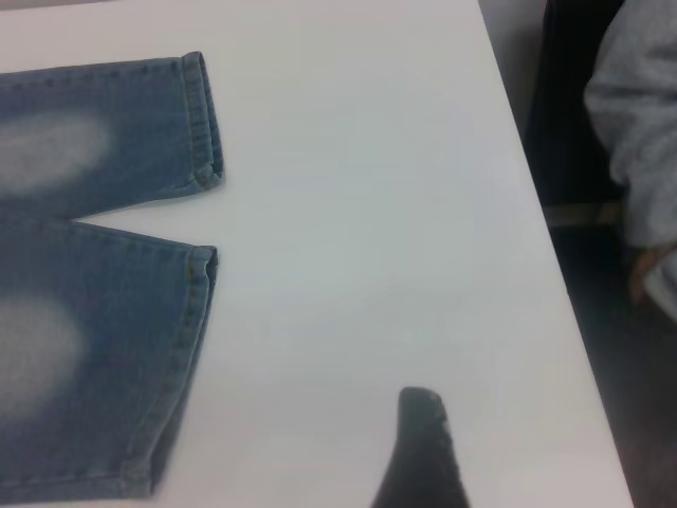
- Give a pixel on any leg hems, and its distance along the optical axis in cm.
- 195,316, 46.5 cm
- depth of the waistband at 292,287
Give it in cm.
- Not visible.
